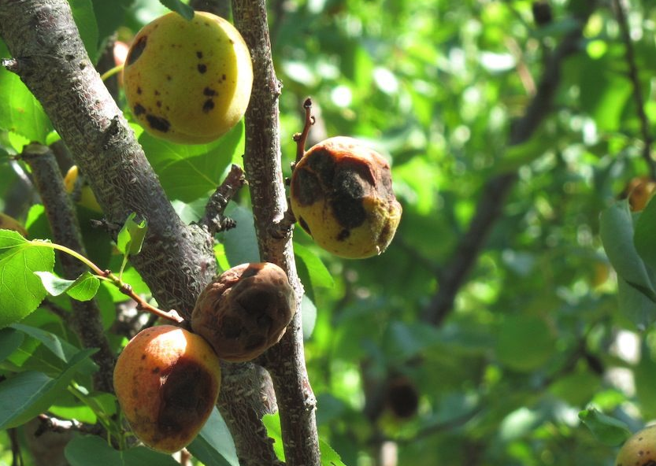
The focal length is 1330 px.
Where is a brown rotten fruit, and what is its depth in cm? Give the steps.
Position in the image: (166, 385)
Endpoints: (164, 451), (169, 325)
Span in the image = sqrt((169 - 164)^2 + (451 - 325)^2) = 126 px
Physical span ≈ 4.2 cm
Depth = focal length * physical span / span in the image = 1330 * 4.2 / 126 = 44.3 cm
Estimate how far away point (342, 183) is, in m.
0.459
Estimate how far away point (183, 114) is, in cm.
47.2
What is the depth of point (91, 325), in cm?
57.4
